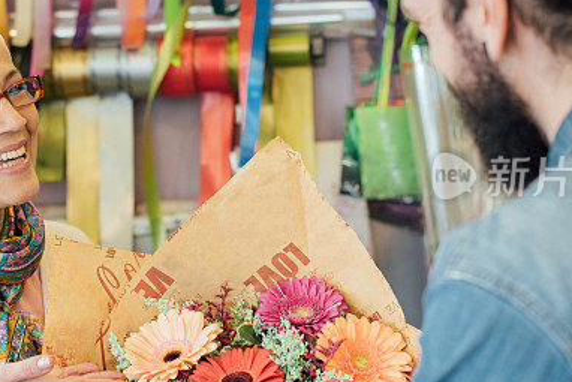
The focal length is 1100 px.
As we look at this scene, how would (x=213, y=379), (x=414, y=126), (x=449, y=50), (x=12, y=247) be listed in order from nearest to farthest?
(x=449, y=50)
(x=213, y=379)
(x=12, y=247)
(x=414, y=126)

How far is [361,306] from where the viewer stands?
1382 mm

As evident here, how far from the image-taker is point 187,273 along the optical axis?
1396mm

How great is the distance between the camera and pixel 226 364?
50.2 inches

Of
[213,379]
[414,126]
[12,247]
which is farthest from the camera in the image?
[414,126]

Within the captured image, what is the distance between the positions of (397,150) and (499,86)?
1.84m

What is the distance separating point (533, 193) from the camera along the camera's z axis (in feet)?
3.12

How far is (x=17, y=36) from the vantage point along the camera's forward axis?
2882 mm

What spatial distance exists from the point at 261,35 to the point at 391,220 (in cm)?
59

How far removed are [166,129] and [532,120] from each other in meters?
2.10

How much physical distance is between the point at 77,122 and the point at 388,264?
0.92 m

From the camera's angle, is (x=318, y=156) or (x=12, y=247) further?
(x=318, y=156)

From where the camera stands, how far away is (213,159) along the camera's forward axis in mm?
2910

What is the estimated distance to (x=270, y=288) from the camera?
4.57 feet

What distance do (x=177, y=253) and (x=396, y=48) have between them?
165cm

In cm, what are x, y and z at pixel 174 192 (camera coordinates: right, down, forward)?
(-31, 0, 308)

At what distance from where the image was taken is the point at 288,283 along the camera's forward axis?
4.50 feet

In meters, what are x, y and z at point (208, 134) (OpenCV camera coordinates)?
(-0.21, -0.15, 2.93)

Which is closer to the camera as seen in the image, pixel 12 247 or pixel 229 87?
pixel 12 247

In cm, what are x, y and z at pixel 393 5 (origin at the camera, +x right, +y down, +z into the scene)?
(27, -47, 285)

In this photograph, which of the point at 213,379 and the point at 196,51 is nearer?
the point at 213,379

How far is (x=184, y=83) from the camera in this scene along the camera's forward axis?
2860 mm

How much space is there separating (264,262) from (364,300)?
0.44 feet
